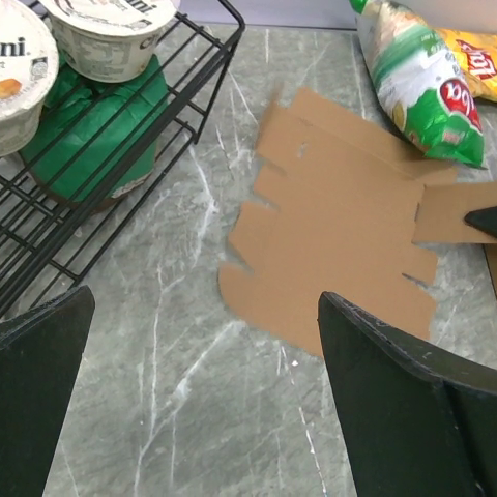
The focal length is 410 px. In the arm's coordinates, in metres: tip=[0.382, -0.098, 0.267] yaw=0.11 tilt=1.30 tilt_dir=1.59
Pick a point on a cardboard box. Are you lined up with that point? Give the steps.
Cardboard box: pixel (350, 191)
Where the gripper would land if lowered vertically: (129, 371)
Error right in the picture: about 0.258 m
Error up in the picture: about 0.235 m
Picture right, in the arm's axes = (cos(yaw), sin(yaw)) = (cos(0.11), sin(0.11)) = (0.994, 0.110)
Picture up, in the arm's axes = (-sin(yaw), cos(yaw)) = (-0.110, 0.994)
Move = error right * picture right + error up * picture up = 0.258 * (0.994, 0.110) + 0.235 * (-0.110, 0.994) = (0.231, 0.262) m
New position = tip + move = (0.382, -0.098) + (0.231, 0.262) = (0.613, 0.164) m
Distance to move = sqrt(0.231^2 + 0.262^2) = 0.349 m
Lined up (within 0.02 m)? 0.349 >= 0.02, so no
